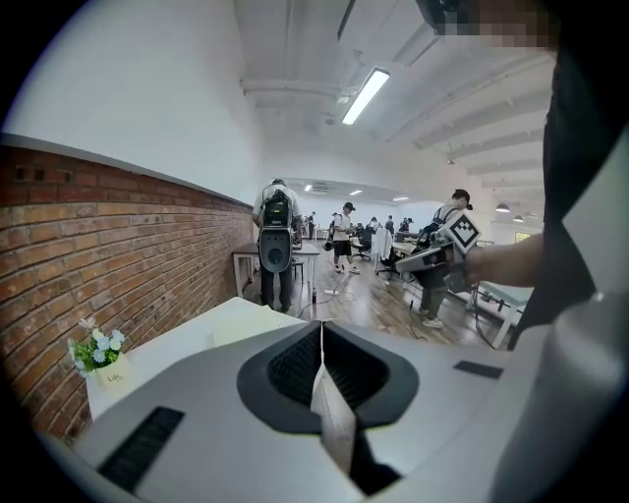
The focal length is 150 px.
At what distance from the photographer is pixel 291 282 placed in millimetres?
1888

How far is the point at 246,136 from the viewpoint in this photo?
1.663 meters

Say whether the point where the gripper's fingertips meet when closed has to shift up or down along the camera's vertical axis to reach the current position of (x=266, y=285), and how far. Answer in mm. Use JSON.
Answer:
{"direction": "down", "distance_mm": 373}

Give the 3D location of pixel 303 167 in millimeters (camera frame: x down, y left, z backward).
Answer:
(-1913, 329, -3131)

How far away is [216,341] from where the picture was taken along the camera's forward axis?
1.384 feet

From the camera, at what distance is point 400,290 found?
261.8 centimetres

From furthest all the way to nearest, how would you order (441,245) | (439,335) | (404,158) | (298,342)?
1. (404,158)
2. (439,335)
3. (441,245)
4. (298,342)

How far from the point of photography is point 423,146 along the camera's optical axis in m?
3.094

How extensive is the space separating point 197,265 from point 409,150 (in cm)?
509.3

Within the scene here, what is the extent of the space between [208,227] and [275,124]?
2.773 m

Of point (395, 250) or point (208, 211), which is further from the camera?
point (395, 250)

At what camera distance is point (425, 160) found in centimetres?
337.1

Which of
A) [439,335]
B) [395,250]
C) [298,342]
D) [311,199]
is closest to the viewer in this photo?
[298,342]

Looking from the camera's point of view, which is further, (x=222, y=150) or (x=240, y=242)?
(x=240, y=242)

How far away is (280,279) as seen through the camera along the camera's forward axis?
1840 millimetres

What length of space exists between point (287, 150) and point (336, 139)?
3.890 feet

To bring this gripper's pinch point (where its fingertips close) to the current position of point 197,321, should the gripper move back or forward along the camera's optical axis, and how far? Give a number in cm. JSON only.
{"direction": "forward", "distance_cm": 40.8}

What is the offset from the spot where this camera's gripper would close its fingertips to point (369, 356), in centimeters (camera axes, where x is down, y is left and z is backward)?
(0.2, -1.9, 4.4)

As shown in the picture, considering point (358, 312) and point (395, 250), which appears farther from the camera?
point (395, 250)

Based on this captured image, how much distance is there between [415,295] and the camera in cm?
240.0

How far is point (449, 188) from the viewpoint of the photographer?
3.696 m

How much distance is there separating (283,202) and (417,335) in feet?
7.061

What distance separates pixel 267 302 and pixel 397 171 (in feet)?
13.982

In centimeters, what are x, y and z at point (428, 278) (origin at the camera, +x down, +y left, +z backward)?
(6.3, -25.1, -28.6)

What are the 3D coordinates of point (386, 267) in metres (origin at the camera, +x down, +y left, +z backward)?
(0.426, -1.731, -3.506)

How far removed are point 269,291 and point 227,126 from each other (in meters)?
1.901

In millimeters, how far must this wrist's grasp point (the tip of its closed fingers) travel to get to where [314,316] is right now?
1926
